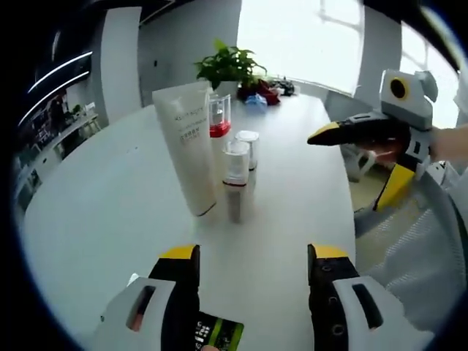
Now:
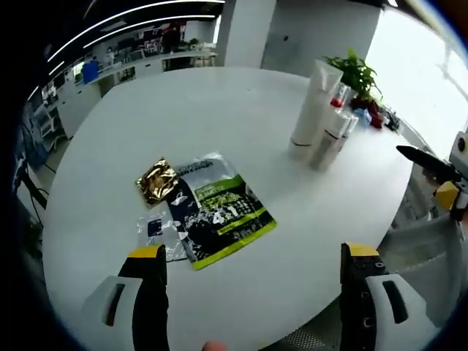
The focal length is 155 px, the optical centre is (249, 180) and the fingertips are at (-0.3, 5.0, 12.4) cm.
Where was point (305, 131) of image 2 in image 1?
[199, 199]
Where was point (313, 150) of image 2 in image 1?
[223, 209]
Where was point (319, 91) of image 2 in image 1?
[183, 138]
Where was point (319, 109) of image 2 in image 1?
[202, 162]
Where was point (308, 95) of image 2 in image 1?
[172, 150]
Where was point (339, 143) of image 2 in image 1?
[250, 183]
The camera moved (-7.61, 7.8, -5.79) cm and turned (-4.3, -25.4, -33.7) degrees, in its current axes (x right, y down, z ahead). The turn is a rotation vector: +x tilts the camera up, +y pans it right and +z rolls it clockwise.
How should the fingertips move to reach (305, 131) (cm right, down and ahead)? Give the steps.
Same point in image 1: (199, 199)
Lens distortion: too large to triangulate
Depth by eye ≈ 24.4 cm
Right of the camera ≈ 9.5 cm
Down from the camera ≈ -8.2 cm
From the fingertips = (right, down, depth) - fingertips = (9.5, -8.2, 24.4) - (-0.3, 5.0, 12.4) = (9.8, -13.2, 12.0) cm
Between the fingers? no
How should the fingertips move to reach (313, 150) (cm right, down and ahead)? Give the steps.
Same point in image 1: (223, 209)
Lens distortion: small
Corrected for the turn = (223, 209) rotated by (4.3, 25.4, 33.7) degrees = (280, 198)
Disparity in y = 198 - 150 = 48 px
Pixels from centre = 198 - 180 = 18 px
Depth = (focal length · move down - pixels from centre · move ahead) / disparity = (155 · 7.8 - 18 · (-5.79)) / 48 = (1209 - (-104.22)) / 48 = 1313.22 / 48 = 27.4 cm
Right of the camera ≈ 12.1 cm
Down from the camera ≈ -5.7 cm
From the fingertips = (right, down, depth) - fingertips = (12.1, -5.7, 27.4) - (-0.3, 5.0, 12.4) = (12.4, -10.7, 15.0) cm
Between the fingers? no
